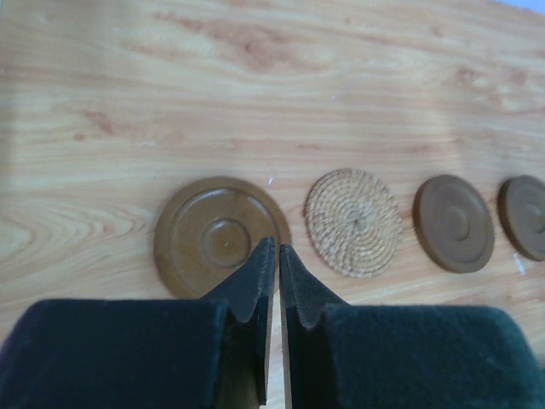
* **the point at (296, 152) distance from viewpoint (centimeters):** 31.9
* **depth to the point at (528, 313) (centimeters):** 37.5
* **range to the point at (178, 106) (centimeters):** 28.8
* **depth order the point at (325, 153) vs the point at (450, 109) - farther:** point at (450, 109)
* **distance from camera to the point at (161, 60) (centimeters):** 29.3
